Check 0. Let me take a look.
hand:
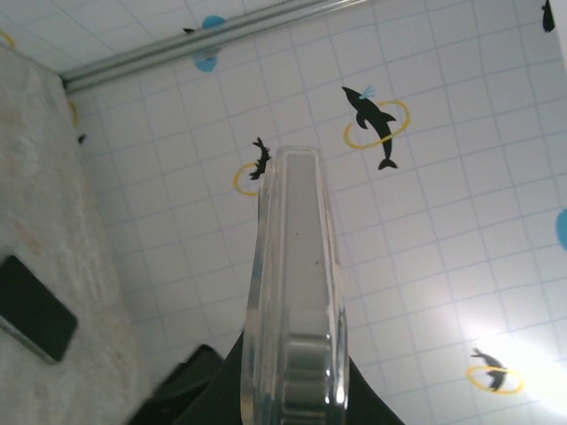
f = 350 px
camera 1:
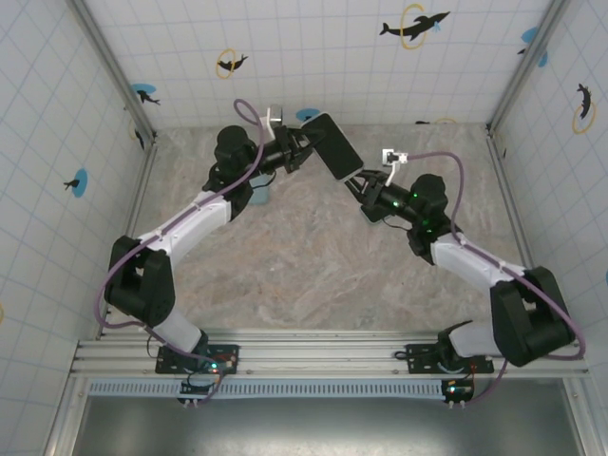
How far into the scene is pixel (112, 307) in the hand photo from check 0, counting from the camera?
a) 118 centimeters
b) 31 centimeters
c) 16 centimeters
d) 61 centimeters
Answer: d) 61 centimeters
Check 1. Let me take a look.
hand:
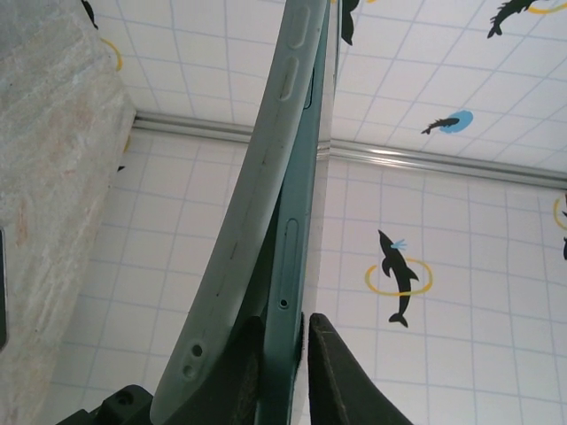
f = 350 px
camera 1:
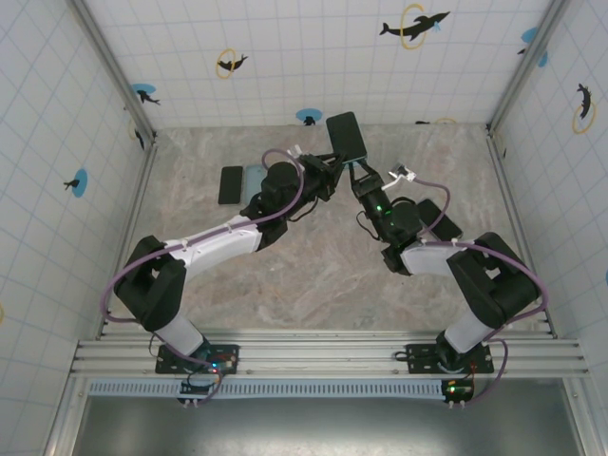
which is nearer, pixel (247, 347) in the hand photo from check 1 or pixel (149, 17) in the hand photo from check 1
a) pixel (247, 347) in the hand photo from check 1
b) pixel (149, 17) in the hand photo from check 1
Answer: a) pixel (247, 347) in the hand photo from check 1
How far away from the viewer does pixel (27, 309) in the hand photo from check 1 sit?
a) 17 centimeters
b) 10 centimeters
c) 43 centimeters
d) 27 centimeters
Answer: c) 43 centimeters
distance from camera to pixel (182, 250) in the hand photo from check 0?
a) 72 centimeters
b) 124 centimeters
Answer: a) 72 centimeters
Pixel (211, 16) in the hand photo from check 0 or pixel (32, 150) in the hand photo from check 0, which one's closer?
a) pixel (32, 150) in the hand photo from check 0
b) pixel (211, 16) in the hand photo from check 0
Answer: a) pixel (32, 150) in the hand photo from check 0
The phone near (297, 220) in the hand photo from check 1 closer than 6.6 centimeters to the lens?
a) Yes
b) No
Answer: b) No
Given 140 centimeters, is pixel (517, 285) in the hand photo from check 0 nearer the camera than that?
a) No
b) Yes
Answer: b) Yes
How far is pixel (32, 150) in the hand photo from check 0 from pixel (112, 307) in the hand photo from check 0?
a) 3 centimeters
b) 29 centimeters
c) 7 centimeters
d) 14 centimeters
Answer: b) 29 centimeters
